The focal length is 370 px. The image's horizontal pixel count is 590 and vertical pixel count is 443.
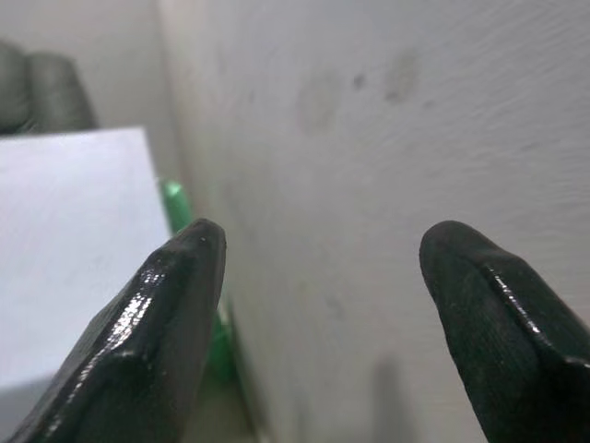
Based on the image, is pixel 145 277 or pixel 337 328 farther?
pixel 337 328

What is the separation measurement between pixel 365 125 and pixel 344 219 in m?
0.079

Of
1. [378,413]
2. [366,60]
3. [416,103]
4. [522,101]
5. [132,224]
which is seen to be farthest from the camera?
[132,224]

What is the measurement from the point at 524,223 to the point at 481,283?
97mm

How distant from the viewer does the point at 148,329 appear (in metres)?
0.061

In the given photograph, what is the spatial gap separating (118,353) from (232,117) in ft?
1.752

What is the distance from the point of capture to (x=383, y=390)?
0.920 feet

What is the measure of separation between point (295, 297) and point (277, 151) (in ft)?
0.559

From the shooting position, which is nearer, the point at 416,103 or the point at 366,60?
the point at 416,103

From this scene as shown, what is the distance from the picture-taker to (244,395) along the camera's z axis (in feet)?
2.809

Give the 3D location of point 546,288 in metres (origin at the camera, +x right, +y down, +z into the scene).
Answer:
(0.045, 0.013, 0.067)

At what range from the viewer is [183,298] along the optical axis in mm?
68

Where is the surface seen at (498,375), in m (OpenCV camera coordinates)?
(0.037, 0.029, 0.068)

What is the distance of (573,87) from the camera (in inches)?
4.94

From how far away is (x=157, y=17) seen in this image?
0.947 metres

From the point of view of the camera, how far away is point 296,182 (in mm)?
369

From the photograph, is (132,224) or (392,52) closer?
(392,52)

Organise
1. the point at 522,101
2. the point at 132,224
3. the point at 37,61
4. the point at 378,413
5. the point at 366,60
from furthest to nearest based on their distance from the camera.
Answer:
the point at 37,61
the point at 132,224
the point at 378,413
the point at 366,60
the point at 522,101

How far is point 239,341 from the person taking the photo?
2.747ft

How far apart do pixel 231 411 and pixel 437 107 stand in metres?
0.883

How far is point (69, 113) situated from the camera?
1.171m

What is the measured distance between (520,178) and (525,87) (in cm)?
3.5

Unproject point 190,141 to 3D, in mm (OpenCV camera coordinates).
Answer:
(-238, -171, 846)
